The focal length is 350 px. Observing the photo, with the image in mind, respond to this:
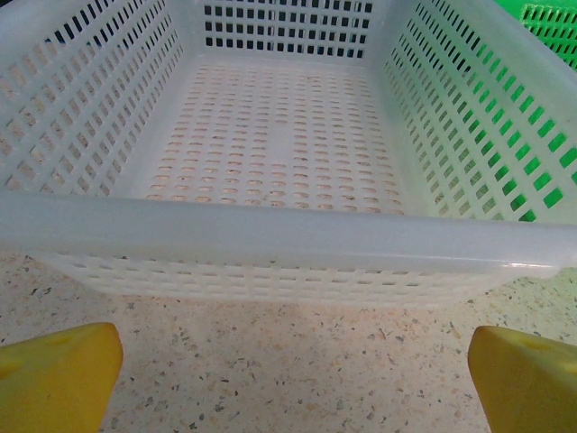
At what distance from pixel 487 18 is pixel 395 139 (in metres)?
0.099

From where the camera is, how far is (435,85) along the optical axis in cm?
25.0

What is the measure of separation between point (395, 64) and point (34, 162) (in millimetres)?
291

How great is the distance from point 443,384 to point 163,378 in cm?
13.0

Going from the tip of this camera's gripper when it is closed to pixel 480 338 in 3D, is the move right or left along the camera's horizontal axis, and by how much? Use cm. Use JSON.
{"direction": "right", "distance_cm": 4.8}

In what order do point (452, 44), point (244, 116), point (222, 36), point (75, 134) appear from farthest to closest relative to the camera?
1. point (222, 36)
2. point (244, 116)
3. point (452, 44)
4. point (75, 134)

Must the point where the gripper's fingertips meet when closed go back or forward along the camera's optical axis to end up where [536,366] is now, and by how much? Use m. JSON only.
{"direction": "back", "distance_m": 0.023}

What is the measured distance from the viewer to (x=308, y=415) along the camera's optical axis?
0.499 feet

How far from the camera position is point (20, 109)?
150mm

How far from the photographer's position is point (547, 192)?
0.482 ft

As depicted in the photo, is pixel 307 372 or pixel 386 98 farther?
pixel 386 98

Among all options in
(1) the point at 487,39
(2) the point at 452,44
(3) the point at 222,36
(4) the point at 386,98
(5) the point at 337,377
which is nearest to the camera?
(5) the point at 337,377

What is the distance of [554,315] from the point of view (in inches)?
7.67

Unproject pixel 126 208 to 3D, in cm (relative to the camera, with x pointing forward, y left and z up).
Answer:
(8.5, 3.9, 0.2)

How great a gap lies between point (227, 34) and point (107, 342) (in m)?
0.344

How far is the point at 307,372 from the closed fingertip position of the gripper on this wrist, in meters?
0.082

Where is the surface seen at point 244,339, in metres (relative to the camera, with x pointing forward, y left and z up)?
(0.173, 0.022, -0.061)

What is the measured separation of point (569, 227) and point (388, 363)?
0.352 feet

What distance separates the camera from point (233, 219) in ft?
0.279

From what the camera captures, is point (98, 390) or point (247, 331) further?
point (247, 331)

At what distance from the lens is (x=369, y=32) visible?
34.9 cm

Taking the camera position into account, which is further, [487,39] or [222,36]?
[222,36]

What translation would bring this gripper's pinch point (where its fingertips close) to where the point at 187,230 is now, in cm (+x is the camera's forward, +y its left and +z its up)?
(-0.9, 2.5, 3.1)

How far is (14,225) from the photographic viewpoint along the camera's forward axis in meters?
0.082

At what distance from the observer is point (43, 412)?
68 mm

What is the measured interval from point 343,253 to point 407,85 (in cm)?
25.4

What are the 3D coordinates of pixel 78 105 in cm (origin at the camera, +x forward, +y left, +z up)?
(18.9, 11.4, 6.0)
